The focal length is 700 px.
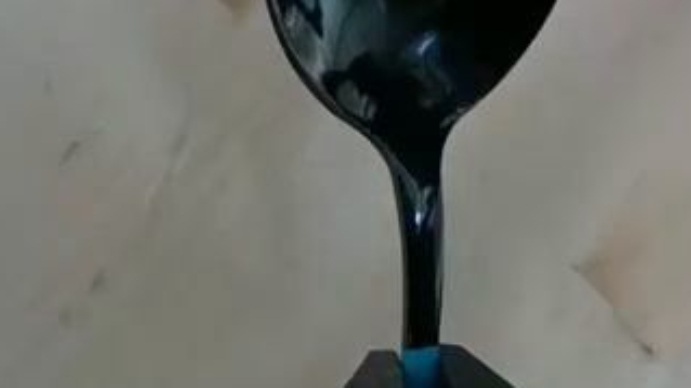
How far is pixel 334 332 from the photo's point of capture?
0.426 ft

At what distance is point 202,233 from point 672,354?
0.386 feet

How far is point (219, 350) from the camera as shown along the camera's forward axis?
0.121 meters

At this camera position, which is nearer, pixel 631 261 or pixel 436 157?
pixel 436 157

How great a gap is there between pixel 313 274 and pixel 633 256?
0.078 m

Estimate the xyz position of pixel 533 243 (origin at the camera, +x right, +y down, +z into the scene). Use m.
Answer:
(0.040, 0.011, 0.148)

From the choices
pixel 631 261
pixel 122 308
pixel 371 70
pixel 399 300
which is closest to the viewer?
pixel 371 70

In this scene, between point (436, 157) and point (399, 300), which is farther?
point (399, 300)

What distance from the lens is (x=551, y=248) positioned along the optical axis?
0.491ft

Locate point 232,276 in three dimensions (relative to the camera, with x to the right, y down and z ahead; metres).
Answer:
(-0.020, 0.014, 0.121)

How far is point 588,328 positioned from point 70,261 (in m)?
0.109

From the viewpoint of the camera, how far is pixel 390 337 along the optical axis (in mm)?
135

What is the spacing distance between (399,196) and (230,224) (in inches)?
1.41

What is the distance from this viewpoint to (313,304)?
12.8 centimetres

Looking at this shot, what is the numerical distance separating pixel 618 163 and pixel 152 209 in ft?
0.331

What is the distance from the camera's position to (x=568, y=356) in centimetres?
15.3

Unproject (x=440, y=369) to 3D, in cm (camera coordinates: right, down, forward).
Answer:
(1.3, 2.4, 9.4)

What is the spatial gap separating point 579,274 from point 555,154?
0.027 metres

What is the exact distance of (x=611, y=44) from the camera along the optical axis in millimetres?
153

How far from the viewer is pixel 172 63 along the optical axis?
116mm

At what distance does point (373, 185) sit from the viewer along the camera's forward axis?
0.132 meters

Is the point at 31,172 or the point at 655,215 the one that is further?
the point at 655,215

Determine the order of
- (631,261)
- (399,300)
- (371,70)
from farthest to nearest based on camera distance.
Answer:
(631,261), (399,300), (371,70)
